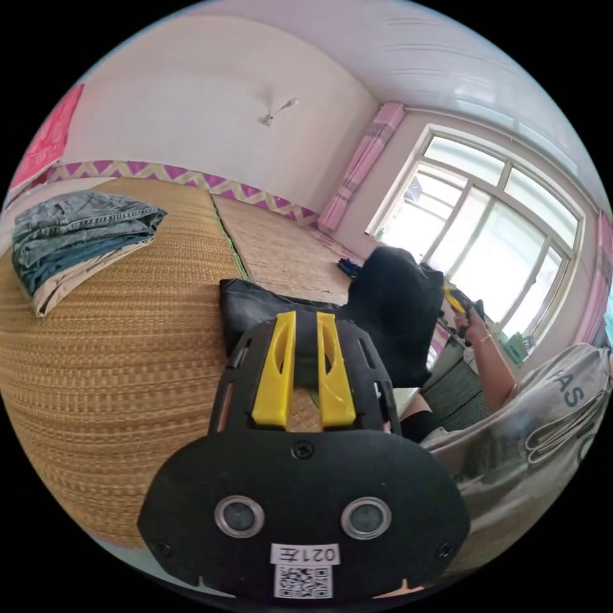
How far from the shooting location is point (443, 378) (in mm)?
1477

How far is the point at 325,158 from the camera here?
6.753 feet

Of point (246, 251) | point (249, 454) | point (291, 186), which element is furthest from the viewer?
point (291, 186)

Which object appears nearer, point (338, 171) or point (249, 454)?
point (249, 454)

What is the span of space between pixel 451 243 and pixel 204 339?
8.252ft

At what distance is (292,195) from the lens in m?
2.31

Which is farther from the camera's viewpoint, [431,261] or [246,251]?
[431,261]

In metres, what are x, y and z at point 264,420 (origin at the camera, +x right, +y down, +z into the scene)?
(-0.017, 0.042, 0.061)

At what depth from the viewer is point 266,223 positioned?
143.5cm

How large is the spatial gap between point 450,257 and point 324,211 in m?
1.88

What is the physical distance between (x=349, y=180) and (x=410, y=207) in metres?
0.94

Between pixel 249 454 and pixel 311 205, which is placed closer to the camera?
pixel 249 454

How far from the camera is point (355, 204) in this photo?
7.686ft

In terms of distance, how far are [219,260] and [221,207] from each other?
3.600ft

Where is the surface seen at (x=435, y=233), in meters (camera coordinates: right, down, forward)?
(1.616, -1.008, 1.838)

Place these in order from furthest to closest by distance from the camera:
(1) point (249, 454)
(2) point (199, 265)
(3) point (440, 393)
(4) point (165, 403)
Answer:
(3) point (440, 393) > (2) point (199, 265) > (4) point (165, 403) > (1) point (249, 454)

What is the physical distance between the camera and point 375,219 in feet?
7.30

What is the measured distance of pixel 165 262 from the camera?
0.40m

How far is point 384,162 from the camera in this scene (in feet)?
6.39

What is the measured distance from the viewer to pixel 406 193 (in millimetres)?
2055

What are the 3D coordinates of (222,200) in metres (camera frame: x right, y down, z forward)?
(-0.893, -1.156, 1.539)

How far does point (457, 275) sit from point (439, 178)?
1.41 m

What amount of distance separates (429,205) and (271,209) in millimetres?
2216
